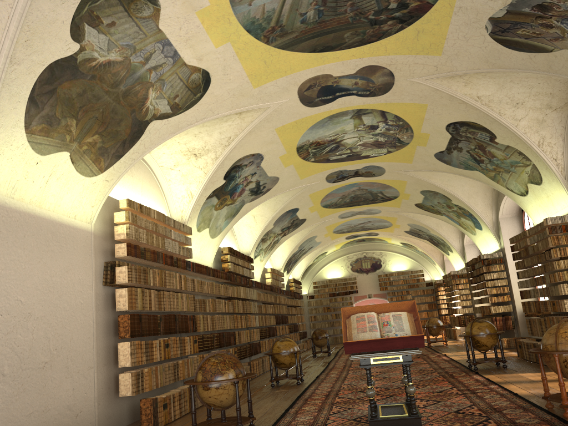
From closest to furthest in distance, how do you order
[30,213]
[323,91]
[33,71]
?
[33,71] → [30,213] → [323,91]

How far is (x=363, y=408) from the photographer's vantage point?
382 inches

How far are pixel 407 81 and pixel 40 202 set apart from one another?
870 cm

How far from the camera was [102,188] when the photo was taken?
10.2 meters

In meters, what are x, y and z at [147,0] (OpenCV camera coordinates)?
(-2.12, -3.45, 7.62)

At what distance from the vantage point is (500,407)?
847cm

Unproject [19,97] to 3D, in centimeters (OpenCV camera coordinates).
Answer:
(-393, -187, 732)

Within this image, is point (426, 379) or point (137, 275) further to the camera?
point (426, 379)

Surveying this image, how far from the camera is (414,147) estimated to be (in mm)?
16708

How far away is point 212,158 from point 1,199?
6733 millimetres

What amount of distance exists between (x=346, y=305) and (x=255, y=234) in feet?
58.1

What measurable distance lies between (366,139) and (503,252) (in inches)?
341

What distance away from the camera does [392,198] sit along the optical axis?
24.1 m

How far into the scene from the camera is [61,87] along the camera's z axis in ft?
25.8

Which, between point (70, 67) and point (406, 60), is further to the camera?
point (406, 60)

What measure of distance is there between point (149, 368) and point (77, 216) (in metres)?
3.61

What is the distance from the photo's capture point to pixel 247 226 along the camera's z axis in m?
21.7

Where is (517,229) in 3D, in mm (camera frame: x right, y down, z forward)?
(9639, 292, 20276)

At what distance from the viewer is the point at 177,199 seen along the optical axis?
570 inches

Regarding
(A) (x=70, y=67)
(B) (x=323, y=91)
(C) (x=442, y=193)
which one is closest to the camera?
(A) (x=70, y=67)

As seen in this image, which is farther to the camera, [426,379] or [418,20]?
[426,379]

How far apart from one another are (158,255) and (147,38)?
17.4ft

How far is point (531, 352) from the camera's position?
25.9 feet
